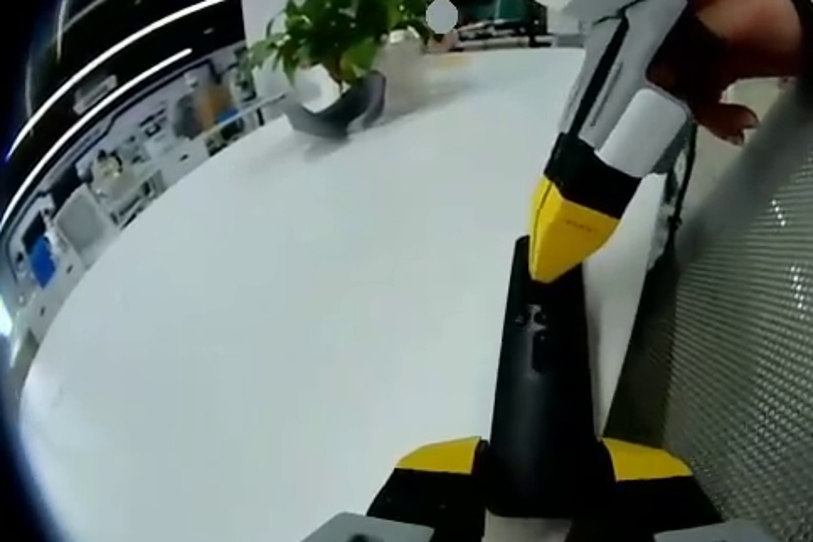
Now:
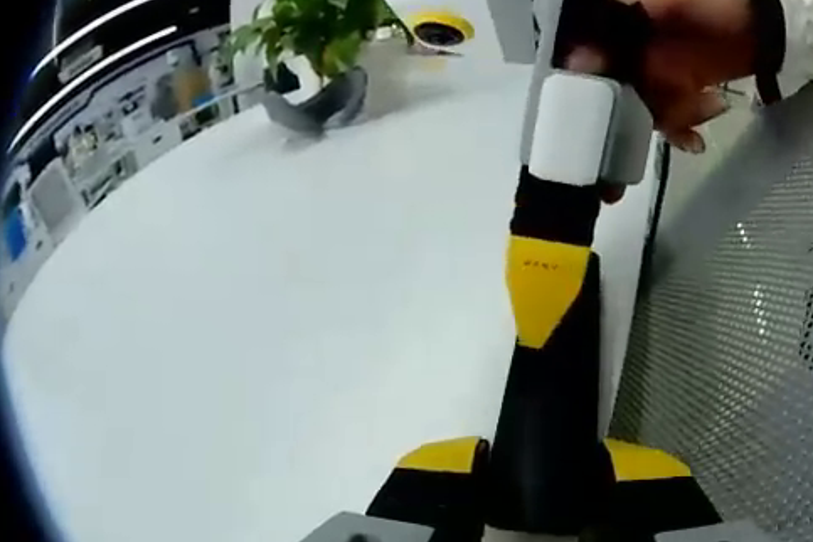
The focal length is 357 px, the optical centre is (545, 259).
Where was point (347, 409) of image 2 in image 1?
[368, 398]
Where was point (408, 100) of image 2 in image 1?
[428, 98]
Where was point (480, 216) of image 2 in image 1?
[499, 207]
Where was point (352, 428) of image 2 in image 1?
[373, 415]
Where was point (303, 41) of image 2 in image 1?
[318, 51]
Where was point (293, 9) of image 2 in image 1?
[305, 21]
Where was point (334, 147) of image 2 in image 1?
[356, 150]
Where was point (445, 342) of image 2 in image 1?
[462, 330]
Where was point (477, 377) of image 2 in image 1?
[492, 363]
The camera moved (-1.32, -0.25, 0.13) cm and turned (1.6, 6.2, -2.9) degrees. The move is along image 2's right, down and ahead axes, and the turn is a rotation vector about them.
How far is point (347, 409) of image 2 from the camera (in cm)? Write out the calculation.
Same point in image 1: (368, 398)
Lens distortion: too large to triangulate
Estimated depth: about 13.2 cm
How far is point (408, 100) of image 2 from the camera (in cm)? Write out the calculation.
Same point in image 1: (428, 98)
Lens distortion: too large to triangulate
Estimated depth: about 57.5 cm
